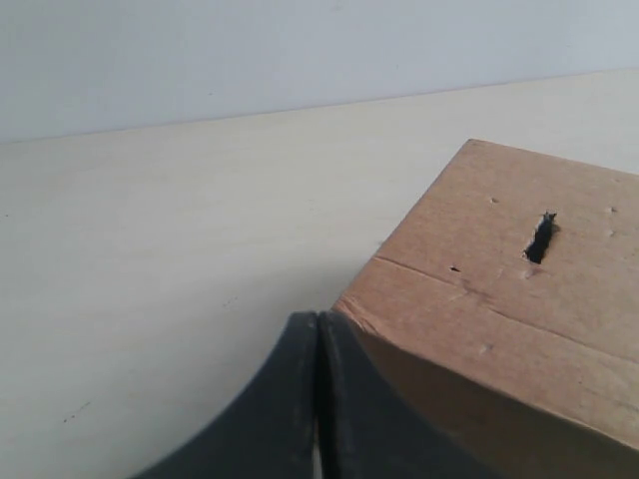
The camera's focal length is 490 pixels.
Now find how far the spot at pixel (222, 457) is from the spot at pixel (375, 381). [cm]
3.2 cm
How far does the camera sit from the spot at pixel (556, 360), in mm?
182 mm
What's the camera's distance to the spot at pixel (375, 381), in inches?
3.3 in
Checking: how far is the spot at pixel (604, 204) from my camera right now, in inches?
10.4 in
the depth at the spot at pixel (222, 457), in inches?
2.4 in
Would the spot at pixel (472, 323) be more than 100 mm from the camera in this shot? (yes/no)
Yes
